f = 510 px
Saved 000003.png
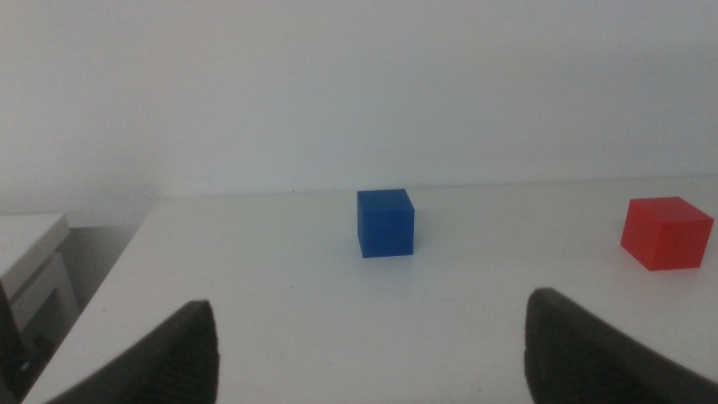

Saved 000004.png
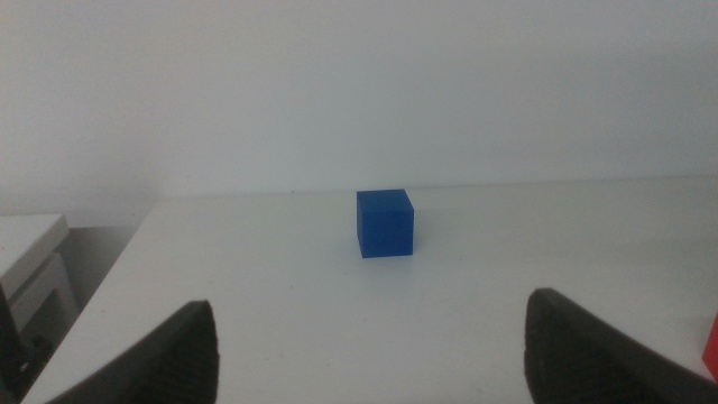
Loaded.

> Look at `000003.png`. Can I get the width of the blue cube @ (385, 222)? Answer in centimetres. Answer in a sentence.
Width-wise, the blue cube @ (385, 222) comes in at 5.3 cm.
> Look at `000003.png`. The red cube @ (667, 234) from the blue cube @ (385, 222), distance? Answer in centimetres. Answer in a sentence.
The estimated distance from the blue cube @ (385, 222) to the red cube @ (667, 234) is 25.1 cm.
